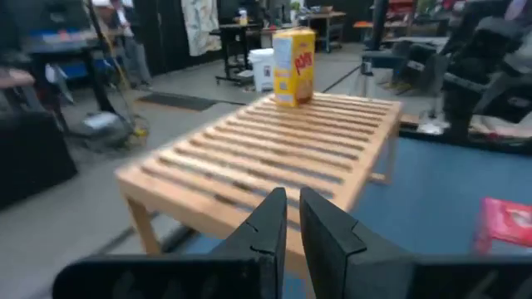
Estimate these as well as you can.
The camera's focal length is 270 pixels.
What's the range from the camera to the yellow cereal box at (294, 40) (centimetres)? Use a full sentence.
Relative to the camera, the yellow cereal box at (294, 40) sits at a depth of 42.9 cm.
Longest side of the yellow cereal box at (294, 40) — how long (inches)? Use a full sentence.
The overall length of the yellow cereal box at (294, 40) works out to 4.9 in.
